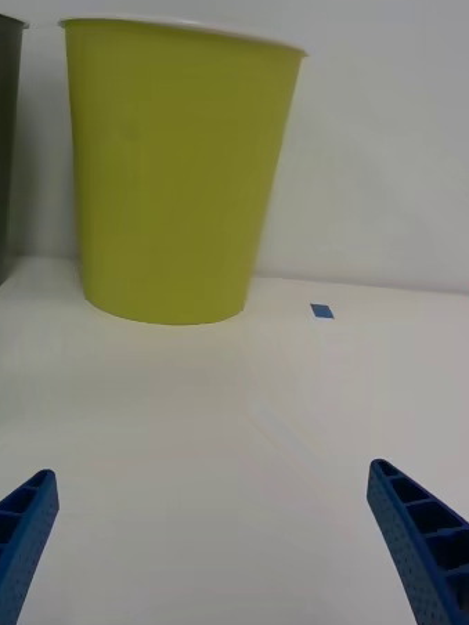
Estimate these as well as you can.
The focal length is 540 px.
point <209, 304> or point <404, 180> nearer to camera
a. point <209, 304>
b. point <404, 180>

a.

What's the depth of point <159, 127> in this frame?
a. 96.9 centimetres
b. 62.1 centimetres
c. 25.4 centimetres
d. 39.7 centimetres

d.

When you look at this photo, can you tell me which of the two, point <310, 75> or point <101, 224>, is positioned farther away from the camera that took it?
a. point <101, 224>
b. point <310, 75>

b.

From this vantage point, how far off is point <68, 252>?
a. 35.0 centimetres
b. 61.0 centimetres
c. 20.1 centimetres

b.

Give me the range from the camera to point <460, 237>.
a. 14.1 centimetres
b. 64.4 centimetres
c. 30.1 centimetres
d. 6.6 centimetres

b.

how far apart point <404, 180> and point <68, 252>
a. 80.3 centimetres
b. 349.2 centimetres
c. 38.5 centimetres
d. 167.4 centimetres

c.

